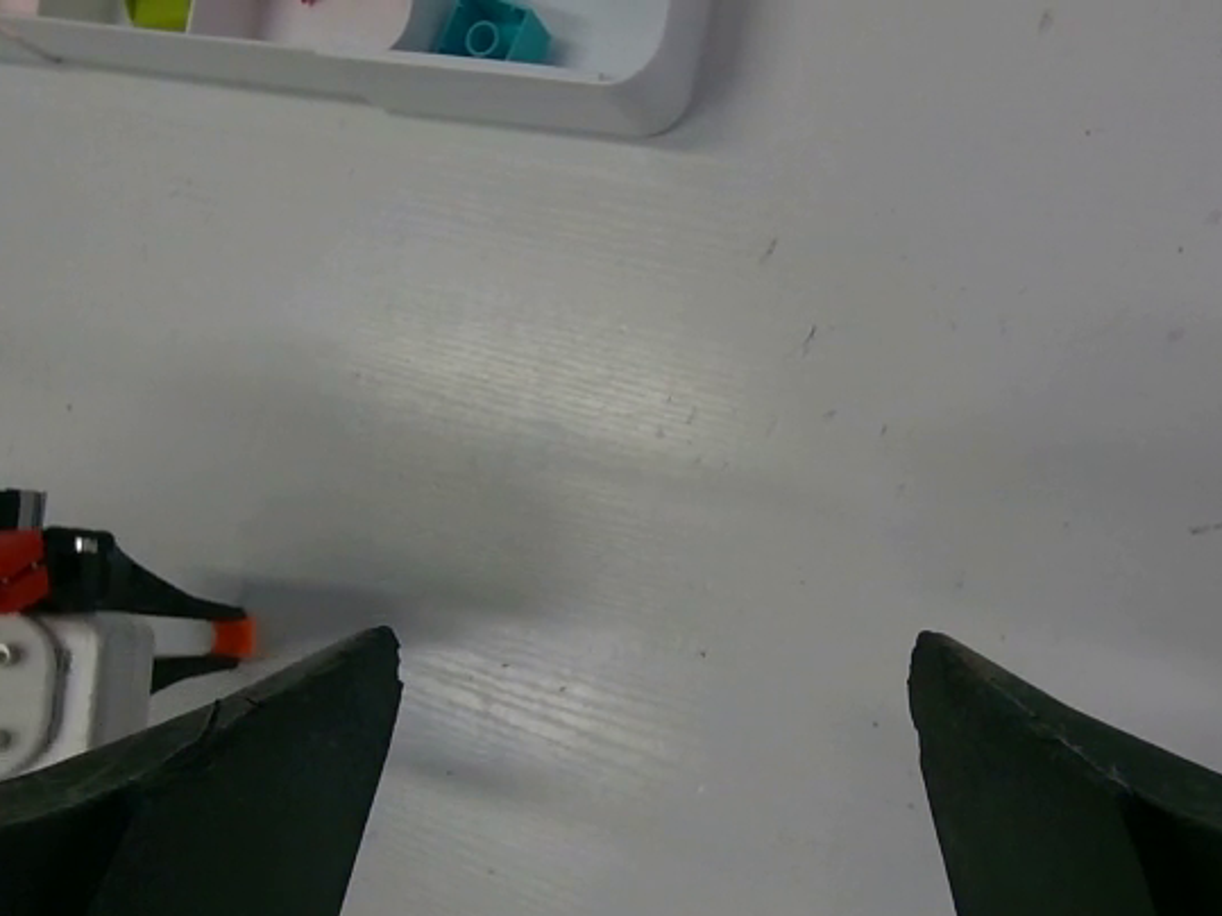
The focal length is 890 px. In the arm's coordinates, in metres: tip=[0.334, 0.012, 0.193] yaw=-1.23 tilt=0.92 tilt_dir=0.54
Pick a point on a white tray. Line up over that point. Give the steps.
White tray: at (615, 78)
Going straight down, the gripper lands at: (802, 601)
Offset right in the picture: about -0.055 m
Offset up in the picture: about 0.178 m
Picture right, in the arm's axes = (cos(yaw), sin(yaw)) = (cos(-1.23), sin(-1.23)) = (0.334, -0.942)
Picture up, in the arm's axes = (-sin(yaw), cos(yaw)) = (0.942, 0.334)
Move = offset right * picture right + offset up * picture up = -0.055 * (0.334, -0.942) + 0.178 * (0.942, 0.334) = (0.149, 0.111) m
Target = tip + move = (0.334, 0.012) + (0.149, 0.111) = (0.483, 0.123) m
Distance to move = sqrt(0.149^2 + 0.111^2) = 0.186 m
Already lined up (within 0.02 m)? 0.186 >= 0.02, so no
